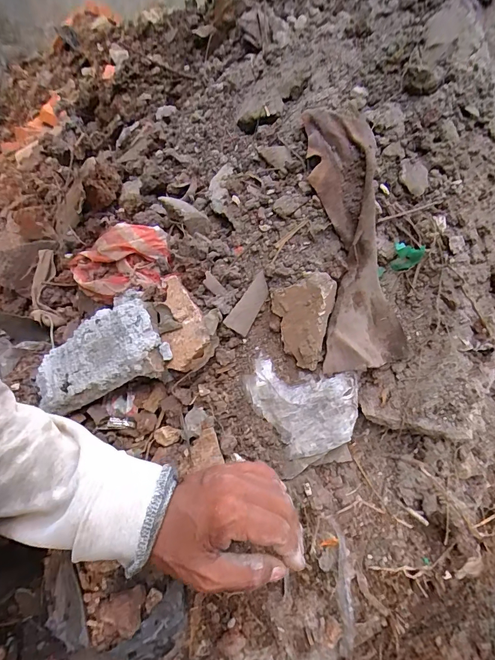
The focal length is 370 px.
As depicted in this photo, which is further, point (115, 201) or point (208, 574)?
point (115, 201)

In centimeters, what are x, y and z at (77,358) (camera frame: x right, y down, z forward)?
(-17.7, 3.0, 38.2)

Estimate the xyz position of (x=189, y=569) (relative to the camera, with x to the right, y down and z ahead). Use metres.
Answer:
(-0.041, 0.169, 0.258)

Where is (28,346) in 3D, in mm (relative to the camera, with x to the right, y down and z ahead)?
(-271, 20, 452)

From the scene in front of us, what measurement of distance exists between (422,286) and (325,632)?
1.185ft

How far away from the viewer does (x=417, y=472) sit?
1.325 feet

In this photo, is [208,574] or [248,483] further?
[248,483]

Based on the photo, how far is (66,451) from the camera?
29.6cm

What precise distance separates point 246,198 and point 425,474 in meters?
0.36

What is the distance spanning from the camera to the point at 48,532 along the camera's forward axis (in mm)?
276

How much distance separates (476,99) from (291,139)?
0.19 m

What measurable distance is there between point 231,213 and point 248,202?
2.3 centimetres

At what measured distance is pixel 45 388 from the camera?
1.301 feet

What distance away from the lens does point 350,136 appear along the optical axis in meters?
0.37

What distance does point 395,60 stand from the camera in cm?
39.7

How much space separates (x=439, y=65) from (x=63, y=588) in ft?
2.13

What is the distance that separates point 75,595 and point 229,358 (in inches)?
10.67

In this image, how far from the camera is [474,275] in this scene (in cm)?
39.7

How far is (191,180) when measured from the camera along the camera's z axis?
0.45 meters

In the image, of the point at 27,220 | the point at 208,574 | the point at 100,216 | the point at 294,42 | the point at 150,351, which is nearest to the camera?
the point at 208,574

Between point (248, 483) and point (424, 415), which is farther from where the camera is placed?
point (424, 415)

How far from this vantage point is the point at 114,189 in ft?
1.67

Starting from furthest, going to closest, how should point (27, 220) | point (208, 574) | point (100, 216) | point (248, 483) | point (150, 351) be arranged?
point (27, 220) → point (100, 216) → point (150, 351) → point (248, 483) → point (208, 574)
